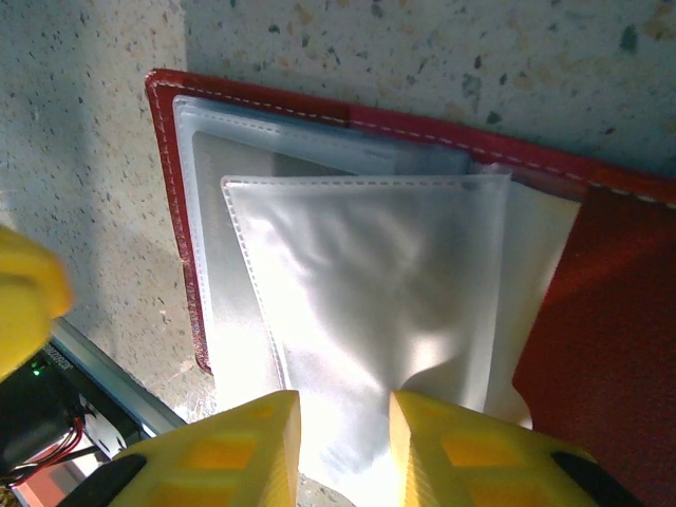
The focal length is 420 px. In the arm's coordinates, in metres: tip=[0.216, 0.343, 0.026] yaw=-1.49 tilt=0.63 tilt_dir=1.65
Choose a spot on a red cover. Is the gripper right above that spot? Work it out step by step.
Red cover: pixel (635, 201)
Where the gripper would land: (360, 395)
Gap right in the image ≈ 0.041 m
Gap up in the image ≈ 0.054 m
Image right, in the arm's axes = (cos(yaw), sin(yaw)) = (cos(-1.49), sin(-1.49)) = (0.081, -0.997)
Image up, in the arm's axes = (-sin(yaw), cos(yaw)) = (0.997, 0.081)
Move = gap right × image right + gap up × image up = 0.041 × (0.081, -0.997) + 0.054 × (0.997, 0.081) = (0.057, -0.037) m
Goal = tip + move = (0.216, 0.343) + (0.057, -0.037) = (0.273, 0.306) m
Length of the move = √(0.057² + (-0.037)²) = 0.068 m
Lined up (within 0.02 m)? 0.068 ≥ 0.02, so no
